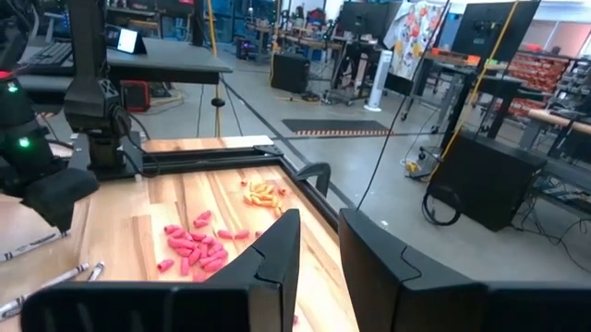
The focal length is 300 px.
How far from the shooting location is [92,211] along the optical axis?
48.8 cm

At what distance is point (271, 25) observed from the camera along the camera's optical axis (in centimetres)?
528.7

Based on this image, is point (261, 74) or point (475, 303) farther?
point (261, 74)

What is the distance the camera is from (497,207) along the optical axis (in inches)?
81.52

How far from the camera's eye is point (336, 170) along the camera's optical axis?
8.673ft

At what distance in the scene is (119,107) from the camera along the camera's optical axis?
0.530m

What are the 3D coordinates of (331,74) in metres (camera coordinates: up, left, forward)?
(1.656, -0.673, 5.283)

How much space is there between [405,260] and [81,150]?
712 millimetres

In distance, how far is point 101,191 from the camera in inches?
21.18

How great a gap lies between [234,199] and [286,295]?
0.522 m

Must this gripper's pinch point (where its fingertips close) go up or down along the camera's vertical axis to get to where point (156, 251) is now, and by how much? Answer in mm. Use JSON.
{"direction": "down", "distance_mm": 104}

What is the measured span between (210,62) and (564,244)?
2.614 meters

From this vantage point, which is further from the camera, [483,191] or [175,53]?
[483,191]

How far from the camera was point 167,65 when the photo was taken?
3.019ft

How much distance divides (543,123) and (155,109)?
11.196 feet

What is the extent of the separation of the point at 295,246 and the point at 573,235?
3.042 meters

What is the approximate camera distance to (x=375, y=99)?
177.78 inches

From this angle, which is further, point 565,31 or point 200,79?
point 565,31

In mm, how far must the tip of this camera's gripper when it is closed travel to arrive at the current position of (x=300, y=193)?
532

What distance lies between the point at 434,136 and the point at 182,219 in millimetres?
3920

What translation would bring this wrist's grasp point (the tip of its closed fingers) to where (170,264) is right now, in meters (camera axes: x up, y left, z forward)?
(-0.115, 0.181, 0.304)

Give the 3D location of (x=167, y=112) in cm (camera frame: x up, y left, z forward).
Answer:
(57.5, 131.3, 312.1)

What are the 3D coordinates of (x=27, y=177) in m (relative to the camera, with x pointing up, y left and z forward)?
(-0.012, 0.316, 0.352)

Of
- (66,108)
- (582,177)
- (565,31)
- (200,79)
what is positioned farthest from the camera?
(565,31)

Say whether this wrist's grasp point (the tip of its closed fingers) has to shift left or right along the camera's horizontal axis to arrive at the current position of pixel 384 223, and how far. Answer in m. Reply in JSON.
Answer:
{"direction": "right", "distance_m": 0.617}

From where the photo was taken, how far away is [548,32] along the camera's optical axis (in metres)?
3.931

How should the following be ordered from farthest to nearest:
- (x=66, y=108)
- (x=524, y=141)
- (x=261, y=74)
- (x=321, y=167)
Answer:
(x=261, y=74) > (x=524, y=141) > (x=321, y=167) > (x=66, y=108)
